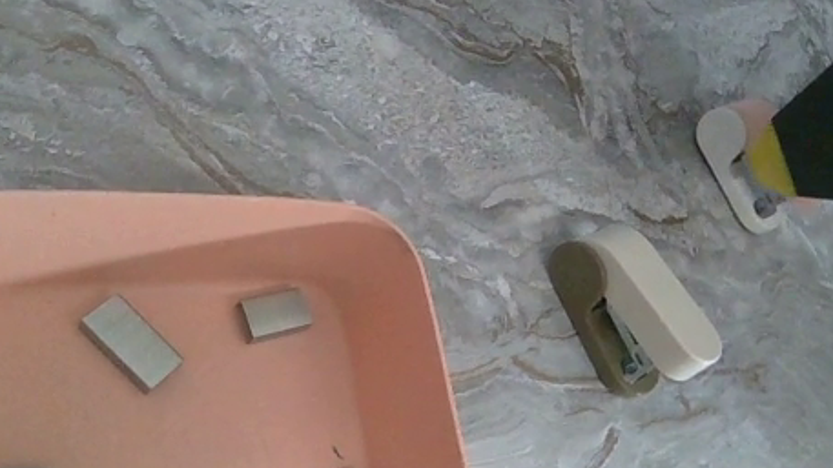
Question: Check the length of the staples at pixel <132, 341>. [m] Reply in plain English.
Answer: The actual length of the staples at pixel <132, 341> is close to 0.026 m.

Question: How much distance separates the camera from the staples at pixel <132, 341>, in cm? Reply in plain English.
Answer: The distance from the camera to the staples at pixel <132, 341> is 19.1 cm.

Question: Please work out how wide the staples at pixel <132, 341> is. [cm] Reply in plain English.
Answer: The true width of the staples at pixel <132, 341> is 1.3 cm.

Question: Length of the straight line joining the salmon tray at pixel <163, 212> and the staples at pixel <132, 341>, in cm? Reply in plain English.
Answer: Measured in 3D, the distance from the salmon tray at pixel <163, 212> to the staples at pixel <132, 341> is 4.1 cm.

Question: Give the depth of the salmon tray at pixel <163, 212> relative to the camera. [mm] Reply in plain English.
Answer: The salmon tray at pixel <163, 212> is at a depth of 171 mm.

